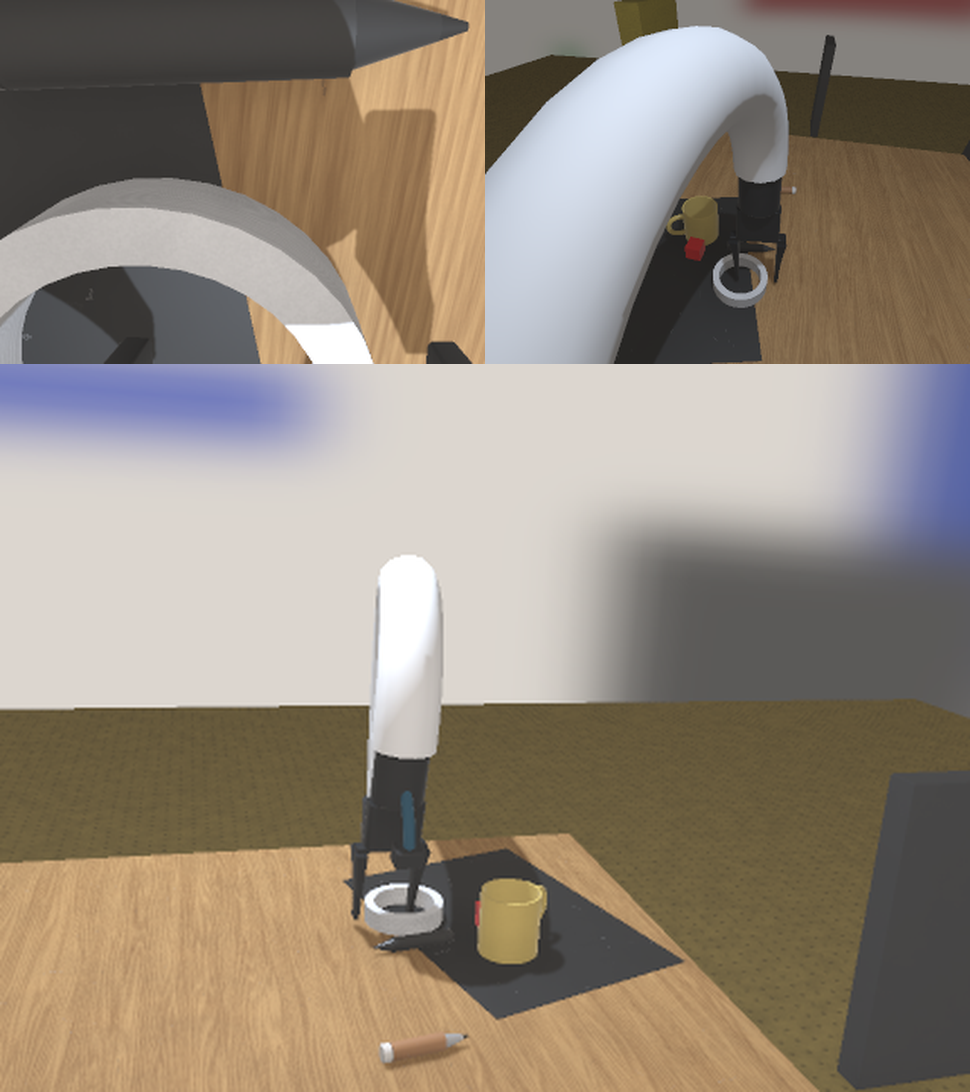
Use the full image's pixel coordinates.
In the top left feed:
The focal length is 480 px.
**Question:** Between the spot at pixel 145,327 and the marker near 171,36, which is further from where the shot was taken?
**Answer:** Probably the spot at pixel 145,327.

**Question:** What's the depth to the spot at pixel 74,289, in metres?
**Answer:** 0.119 m, roughly.

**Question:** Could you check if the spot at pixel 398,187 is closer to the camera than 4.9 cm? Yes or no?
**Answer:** no

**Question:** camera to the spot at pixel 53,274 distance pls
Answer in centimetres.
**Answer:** Somewhere near 9.2 cm.

